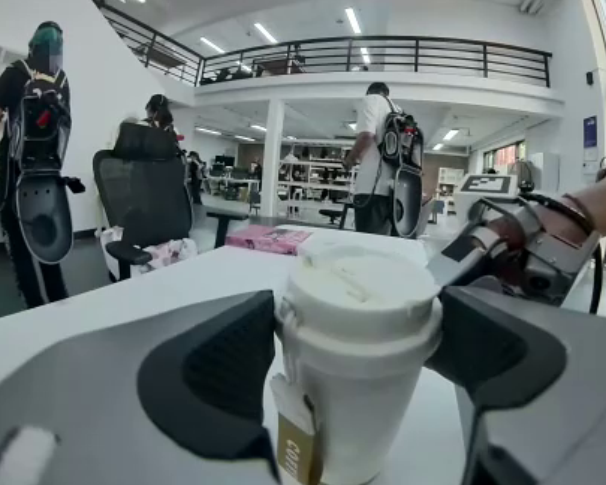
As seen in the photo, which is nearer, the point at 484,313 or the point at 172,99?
the point at 484,313

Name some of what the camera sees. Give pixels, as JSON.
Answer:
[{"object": "cup", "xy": [361, 300]}]

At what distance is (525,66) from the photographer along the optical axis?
1850 mm

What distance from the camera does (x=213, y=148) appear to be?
6.173 m

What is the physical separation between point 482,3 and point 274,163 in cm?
525.4

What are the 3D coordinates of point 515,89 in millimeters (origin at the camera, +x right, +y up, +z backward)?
(3423, 2384, -2055)

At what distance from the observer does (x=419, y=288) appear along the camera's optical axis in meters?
0.078

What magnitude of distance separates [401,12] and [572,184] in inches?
171.81

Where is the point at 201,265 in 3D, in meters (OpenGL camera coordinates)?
(-0.251, -0.063, -0.574)

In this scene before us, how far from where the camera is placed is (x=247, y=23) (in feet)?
13.263

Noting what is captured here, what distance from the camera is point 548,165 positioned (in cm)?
209.8

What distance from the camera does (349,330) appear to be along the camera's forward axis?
77mm

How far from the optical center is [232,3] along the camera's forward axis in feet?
11.773

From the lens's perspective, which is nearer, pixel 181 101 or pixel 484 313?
pixel 484 313

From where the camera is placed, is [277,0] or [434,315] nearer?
[434,315]

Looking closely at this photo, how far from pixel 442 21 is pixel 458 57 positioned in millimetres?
844

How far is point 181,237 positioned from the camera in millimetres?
1233

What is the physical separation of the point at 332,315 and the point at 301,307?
0.012 m
